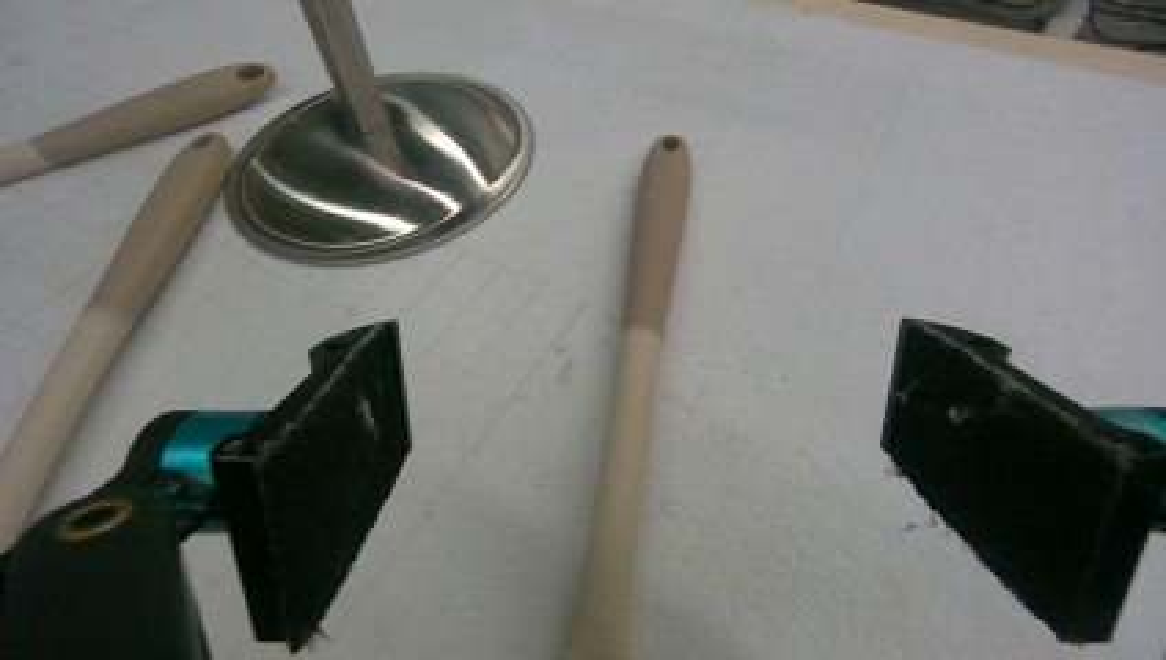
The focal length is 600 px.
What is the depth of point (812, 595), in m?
0.161
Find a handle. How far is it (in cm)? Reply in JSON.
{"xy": [182, 193], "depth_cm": 25.8}
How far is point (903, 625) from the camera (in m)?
0.155
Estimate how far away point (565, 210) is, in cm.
26.2
